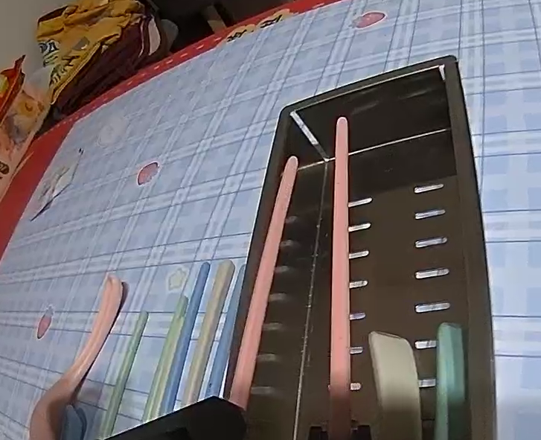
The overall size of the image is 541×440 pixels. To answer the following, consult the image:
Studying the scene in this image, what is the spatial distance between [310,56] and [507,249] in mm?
246

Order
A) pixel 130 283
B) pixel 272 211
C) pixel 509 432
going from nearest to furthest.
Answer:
pixel 509 432, pixel 272 211, pixel 130 283

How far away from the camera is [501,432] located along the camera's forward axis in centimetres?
13.0

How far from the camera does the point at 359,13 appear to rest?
36.3cm

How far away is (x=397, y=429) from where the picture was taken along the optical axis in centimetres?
13.7

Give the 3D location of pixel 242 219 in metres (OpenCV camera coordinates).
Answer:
(-0.017, -0.001, 0.277)

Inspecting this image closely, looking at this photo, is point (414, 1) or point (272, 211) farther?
point (414, 1)

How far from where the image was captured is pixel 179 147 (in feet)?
1.263

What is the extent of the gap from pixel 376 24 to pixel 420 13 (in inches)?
1.43

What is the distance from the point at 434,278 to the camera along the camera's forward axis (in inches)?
7.16

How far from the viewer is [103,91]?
82.3cm

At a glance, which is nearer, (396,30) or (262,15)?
(396,30)

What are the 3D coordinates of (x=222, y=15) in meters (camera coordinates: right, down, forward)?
(-0.135, -0.524, 1.082)

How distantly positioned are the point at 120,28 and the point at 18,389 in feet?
2.401

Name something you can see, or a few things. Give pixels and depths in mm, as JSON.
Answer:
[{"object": "long metal tray", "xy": [478, 243], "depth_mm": 135}, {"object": "cream spoon", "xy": [396, 385], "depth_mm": 146}, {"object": "green spoon", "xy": [448, 392], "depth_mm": 131}]

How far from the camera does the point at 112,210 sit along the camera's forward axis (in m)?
0.397

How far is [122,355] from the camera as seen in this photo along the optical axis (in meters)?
0.274

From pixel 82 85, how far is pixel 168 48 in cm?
19.0
